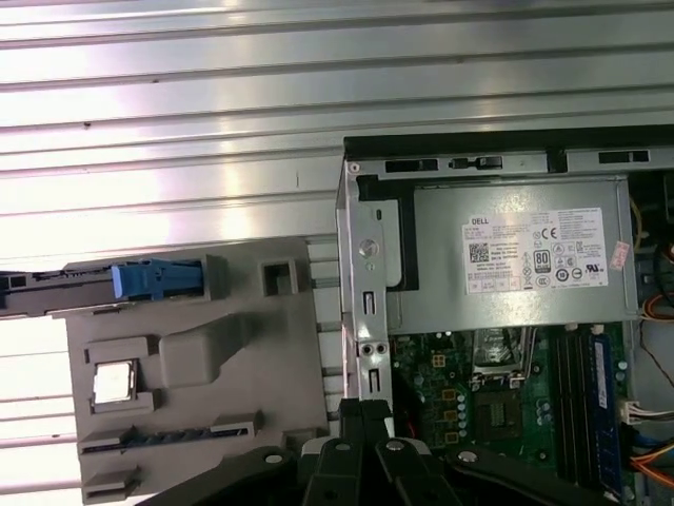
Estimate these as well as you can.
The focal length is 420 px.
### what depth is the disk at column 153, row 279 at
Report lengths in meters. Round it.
0.24 m.

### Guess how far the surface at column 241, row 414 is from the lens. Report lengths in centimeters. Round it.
36 cm.

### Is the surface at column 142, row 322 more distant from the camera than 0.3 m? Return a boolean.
True

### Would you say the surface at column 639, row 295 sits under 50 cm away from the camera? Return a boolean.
True

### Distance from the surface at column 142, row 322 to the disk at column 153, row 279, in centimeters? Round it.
15 cm.

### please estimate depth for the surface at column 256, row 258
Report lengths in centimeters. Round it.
37 cm.

